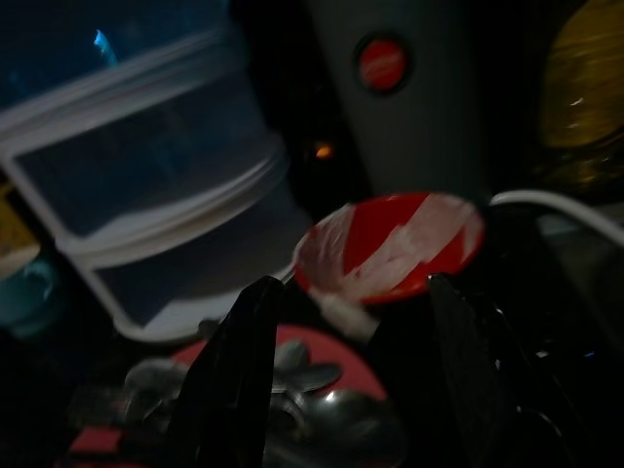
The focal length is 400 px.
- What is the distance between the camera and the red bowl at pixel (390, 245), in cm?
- Its depth is about 32.8 centimetres.
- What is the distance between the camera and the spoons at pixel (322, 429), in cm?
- Its depth is about 21.1 centimetres.
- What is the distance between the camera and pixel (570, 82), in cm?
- Its depth is about 34.9 centimetres.
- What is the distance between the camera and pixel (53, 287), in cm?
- Its depth is about 44.4 centimetres.
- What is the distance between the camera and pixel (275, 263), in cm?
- Its depth is about 38.8 centimetres.
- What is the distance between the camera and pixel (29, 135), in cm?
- Its depth is about 26.9 centimetres.
